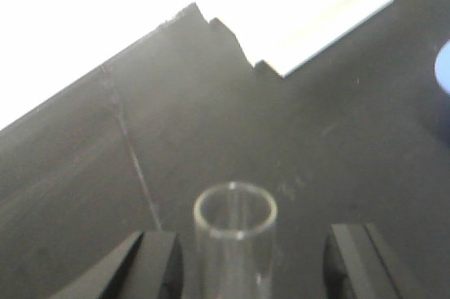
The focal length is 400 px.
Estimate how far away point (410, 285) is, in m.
0.086
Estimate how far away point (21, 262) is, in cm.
36.4
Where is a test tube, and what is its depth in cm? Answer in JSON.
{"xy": [233, 213], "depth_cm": 15.0}
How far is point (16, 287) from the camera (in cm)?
34.6
